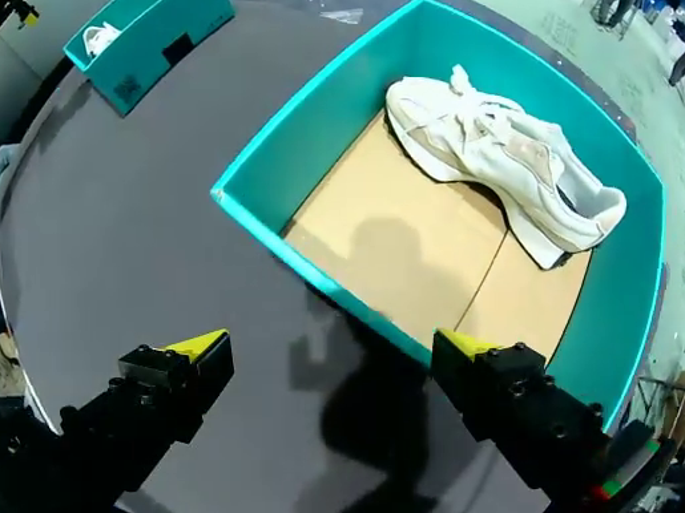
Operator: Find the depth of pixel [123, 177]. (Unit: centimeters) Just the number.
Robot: 33.1
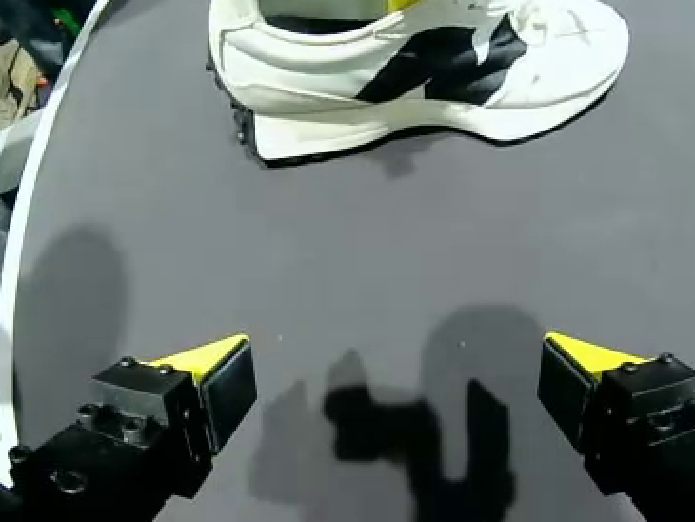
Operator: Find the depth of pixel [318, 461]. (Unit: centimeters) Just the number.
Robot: 19.8
